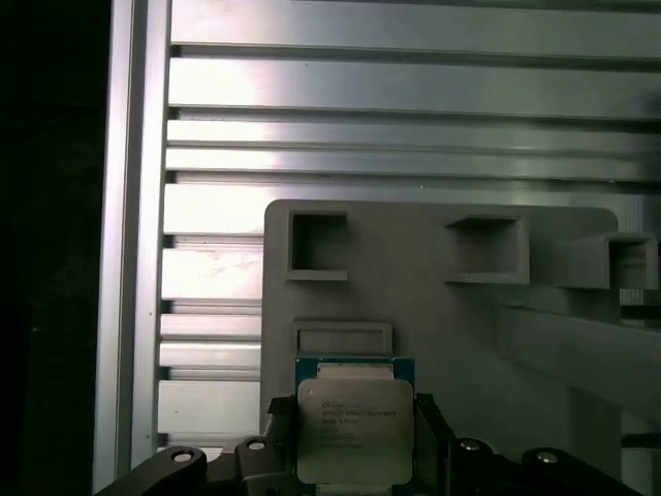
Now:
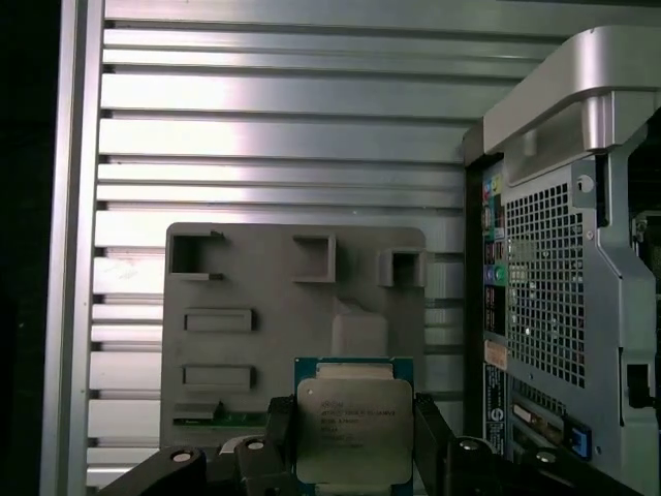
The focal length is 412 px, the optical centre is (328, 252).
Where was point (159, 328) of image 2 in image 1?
[256, 347]
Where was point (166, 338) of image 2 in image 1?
[267, 361]
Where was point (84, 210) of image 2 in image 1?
[147, 185]
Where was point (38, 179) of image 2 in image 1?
[51, 174]
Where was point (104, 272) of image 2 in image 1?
[177, 269]
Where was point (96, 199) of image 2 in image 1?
[165, 169]
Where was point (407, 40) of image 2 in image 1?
out of view
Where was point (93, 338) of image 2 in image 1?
[162, 361]
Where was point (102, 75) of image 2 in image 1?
[172, 2]
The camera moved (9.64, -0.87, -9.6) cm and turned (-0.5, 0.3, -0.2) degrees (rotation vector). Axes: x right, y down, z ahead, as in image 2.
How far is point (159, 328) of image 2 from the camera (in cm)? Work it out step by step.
Match in image 1: (256, 347)
Lens distortion: small
Corrected for the turn = (256, 347) rotated by (0.5, -0.3, 0.2) degrees = (254, 343)
Parallax in x = 254 − 159 = 95 px
Pixels from centre = 254 − 328 = -74 px
Depth = (focal length × move right − pixels from centre × move ahead) / parallax = (412 × 9.64 − (-74) × (-9.6)) / 95 = (3971.68 − 710.4) / 95 = 3261.28 / 95 = 34.3 cm
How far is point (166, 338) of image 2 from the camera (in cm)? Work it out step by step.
Match in image 1: (267, 361)
Lens distortion: small
Corrected for the turn = (267, 361) rotated by (0.5, -0.3, 0.2) degrees = (265, 357)
Parallax in x = 265 − 166 = 99 px
Pixels from centre = 265 − 328 = -63 px
Depth = (focal length × move right − pixels from centre × move ahead) / parallax = (412 × 9.64 − (-63) × (-9.6)) / 99 = (3971.68 − 604.8) / 99 = 3366.88 / 99 = 34.0 cm
